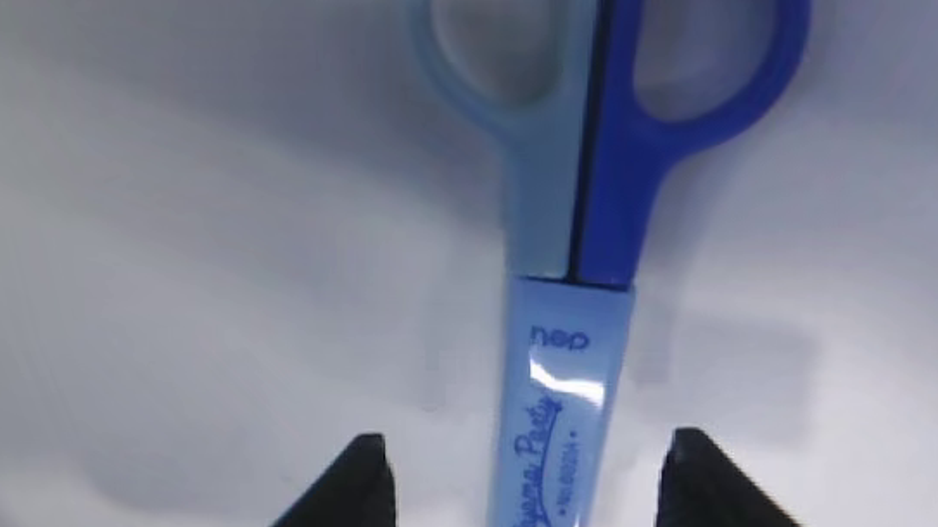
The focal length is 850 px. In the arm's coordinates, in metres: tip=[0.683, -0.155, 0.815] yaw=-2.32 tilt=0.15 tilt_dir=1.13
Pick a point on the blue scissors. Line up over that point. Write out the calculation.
Blue scissors: at (579, 241)
Where the gripper would land: (530, 406)
Error right in the image ≈ 0.006 m
Error up in the image ≈ 0.026 m
Image right, in the arm's axes = (cos(yaw), sin(yaw)) = (cos(-2.32), sin(-2.32)) = (-0.681, -0.732)
Image up, in the arm's axes = (-sin(yaw), cos(yaw)) = (0.732, -0.681)
Move = error right · image right + error up · image up = 0.006 · (-0.681, -0.732) + 0.026 · (0.732, -0.681) = (0.015, -0.022) m
Goal = tip + move = (0.683, -0.155) + (0.015, -0.022) = (0.698, -0.177) m
Length of the move = √(0.015² + (-0.022)²) = 0.027 m
Lined up before the move (within 0.02 m)? 0.027 ≥ 0.02, so no
